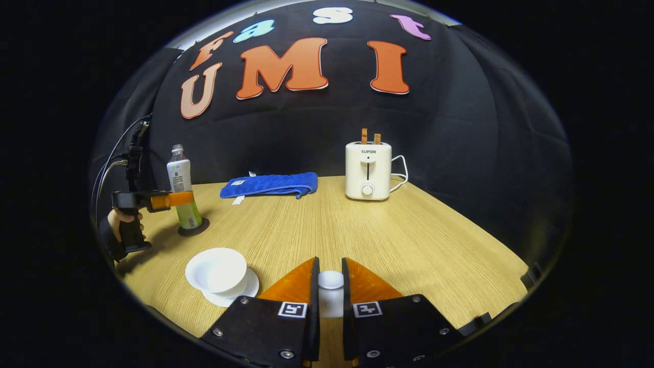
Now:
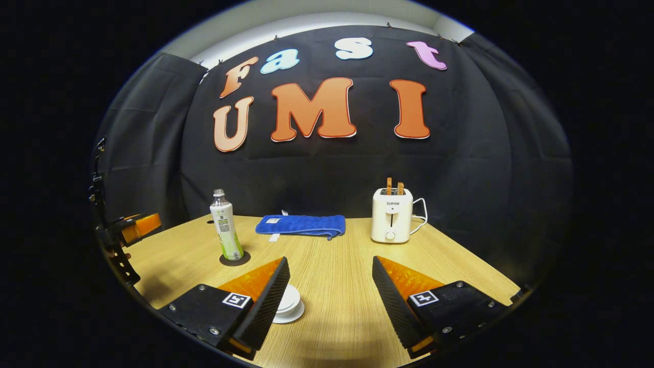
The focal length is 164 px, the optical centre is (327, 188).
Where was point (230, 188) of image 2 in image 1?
[194, 153]
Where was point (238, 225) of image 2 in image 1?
[201, 192]
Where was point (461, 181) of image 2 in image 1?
[444, 141]
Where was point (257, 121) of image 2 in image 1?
[223, 84]
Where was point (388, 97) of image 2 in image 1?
[365, 54]
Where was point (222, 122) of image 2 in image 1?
[189, 91]
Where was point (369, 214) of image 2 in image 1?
[343, 169]
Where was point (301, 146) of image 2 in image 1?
[268, 102]
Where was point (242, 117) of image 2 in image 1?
[209, 82]
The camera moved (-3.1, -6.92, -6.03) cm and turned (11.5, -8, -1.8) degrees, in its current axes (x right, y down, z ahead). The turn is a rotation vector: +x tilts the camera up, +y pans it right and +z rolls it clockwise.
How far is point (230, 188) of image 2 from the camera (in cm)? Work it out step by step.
Match in image 1: (194, 153)
Lens distortion: too large to triangulate
Depth ~ 76.4 cm
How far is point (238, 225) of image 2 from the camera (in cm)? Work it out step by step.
Match in image 1: (201, 192)
Lens distortion: too large to triangulate
Depth ~ 66.1 cm
